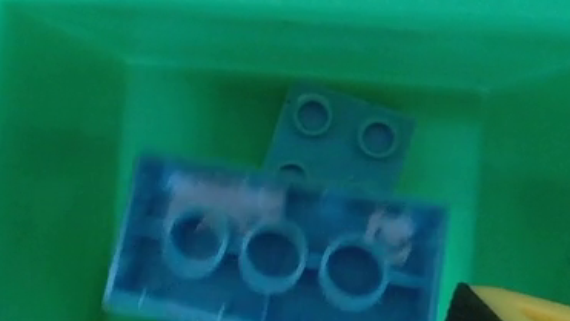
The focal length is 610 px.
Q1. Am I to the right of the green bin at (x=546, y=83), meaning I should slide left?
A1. No

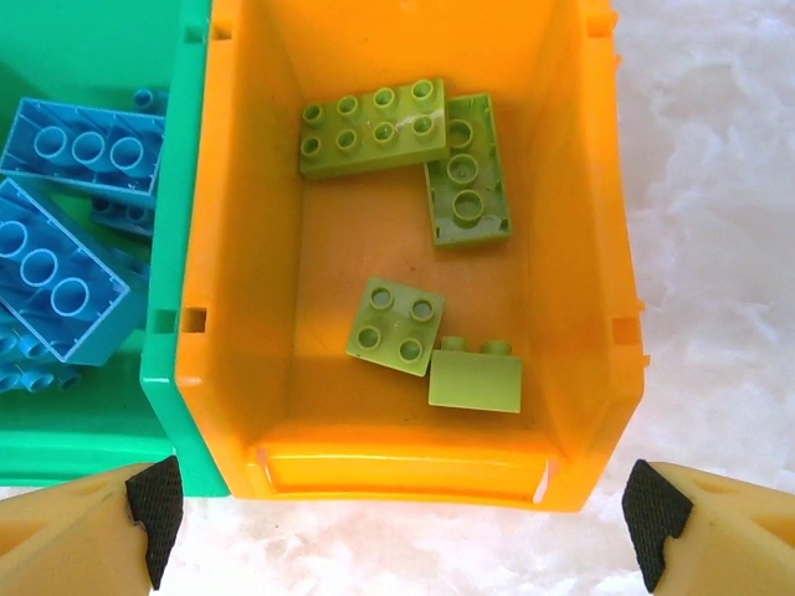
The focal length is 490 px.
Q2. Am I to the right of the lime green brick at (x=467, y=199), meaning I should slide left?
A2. No

